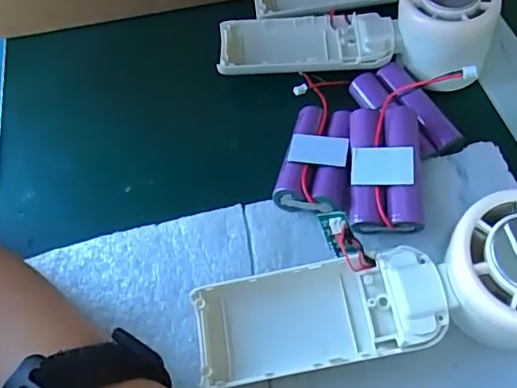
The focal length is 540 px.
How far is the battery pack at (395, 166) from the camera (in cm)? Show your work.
Endpoints: (394, 102), (394, 230)
Physical span ≈ 6.6 cm
Apparent span = 230 − 102 = 128 px
Distance from the camera = focal length × physical span ÷ apparent span = 540 × 6.6 ÷ 128 = 27.8 cm
